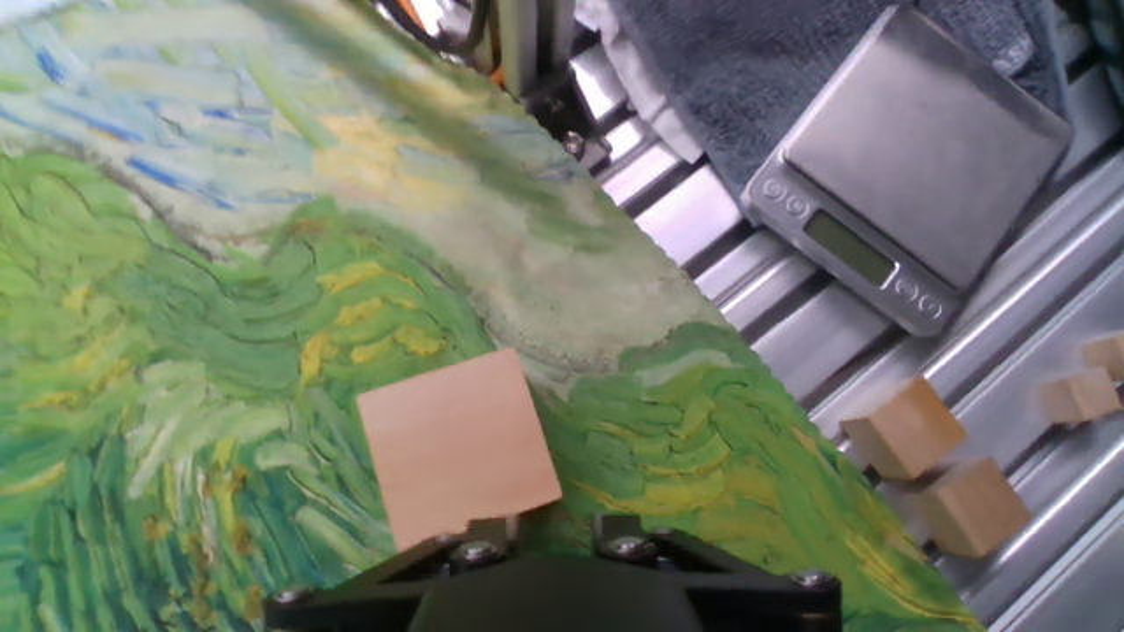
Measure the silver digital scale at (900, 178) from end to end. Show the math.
Actual span ~ 12.3 cm
Edge pixels: (834, 274), (984, 62)
Apparent span = sqrt((984 - 834)**2 + (274 - 62)**2) = 260 px
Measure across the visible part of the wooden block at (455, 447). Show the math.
Actual span ~ 5.9 cm
Edge pixels: (377, 472), (538, 423)
Apparent span = sqrt((538 - 377)**2 + (472 - 423)**2) = 168 px
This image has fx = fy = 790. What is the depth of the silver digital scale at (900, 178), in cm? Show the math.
Distance from the camera = focal length * actual span / apparent span = 790 * 12.3 / 260 = 37.4 cm
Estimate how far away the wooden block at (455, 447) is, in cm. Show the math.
Distance from the camera = focal length * actual span / apparent span = 790 * 5.9 / 168 = 27.7 cm
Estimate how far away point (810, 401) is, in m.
0.355
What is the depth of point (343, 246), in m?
0.353
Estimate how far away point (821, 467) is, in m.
0.345
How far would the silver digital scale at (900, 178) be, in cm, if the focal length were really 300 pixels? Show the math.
Distance from the camera = focal length * actual span / apparent span = 300 * 12.3 / 260 = 14.2 cm
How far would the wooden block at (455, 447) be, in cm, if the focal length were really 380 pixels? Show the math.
Distance from the camera = focal length * actual span / apparent span = 380 * 5.9 / 168 = 13.3 cm
